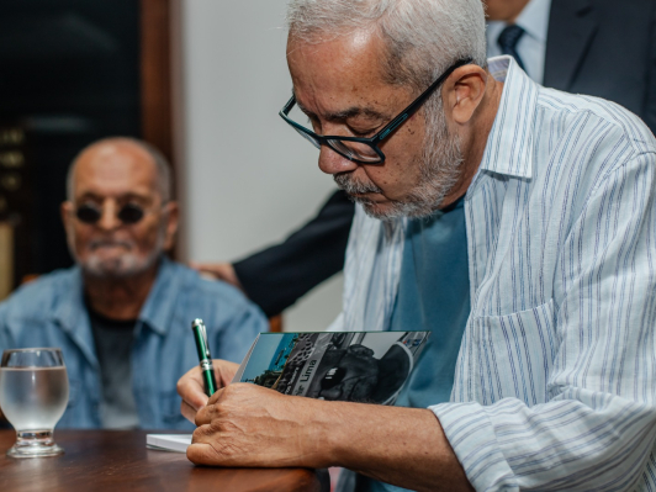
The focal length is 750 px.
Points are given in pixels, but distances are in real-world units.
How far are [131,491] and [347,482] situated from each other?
0.60m

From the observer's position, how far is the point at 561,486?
3.09ft

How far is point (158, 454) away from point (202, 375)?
0.15m

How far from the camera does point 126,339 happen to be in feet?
7.23

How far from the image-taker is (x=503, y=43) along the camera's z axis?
207cm

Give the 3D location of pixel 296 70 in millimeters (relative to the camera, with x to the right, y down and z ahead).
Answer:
(-48, -269, 1145)

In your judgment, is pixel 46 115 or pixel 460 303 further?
pixel 46 115

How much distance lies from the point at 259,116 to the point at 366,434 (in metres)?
1.98

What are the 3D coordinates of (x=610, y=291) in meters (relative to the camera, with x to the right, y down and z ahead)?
(0.36, 0.06, 0.96)

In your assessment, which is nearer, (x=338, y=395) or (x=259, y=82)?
(x=338, y=395)

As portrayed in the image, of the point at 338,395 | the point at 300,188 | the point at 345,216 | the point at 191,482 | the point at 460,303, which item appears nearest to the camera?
the point at 191,482

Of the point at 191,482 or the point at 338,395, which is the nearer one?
the point at 191,482

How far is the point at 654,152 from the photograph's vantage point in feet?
3.41

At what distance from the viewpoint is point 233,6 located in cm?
279

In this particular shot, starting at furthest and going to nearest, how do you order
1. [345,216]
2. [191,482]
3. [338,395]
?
[345,216], [338,395], [191,482]

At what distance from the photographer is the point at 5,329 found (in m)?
2.16

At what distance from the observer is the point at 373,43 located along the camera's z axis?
1.10 metres

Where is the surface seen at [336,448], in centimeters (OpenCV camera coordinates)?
(1, 25, 93)

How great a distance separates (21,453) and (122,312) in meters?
1.16

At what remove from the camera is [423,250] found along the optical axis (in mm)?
1401

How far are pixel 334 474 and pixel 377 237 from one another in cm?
80

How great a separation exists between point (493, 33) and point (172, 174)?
1249 mm

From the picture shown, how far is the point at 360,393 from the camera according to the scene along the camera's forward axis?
109 cm
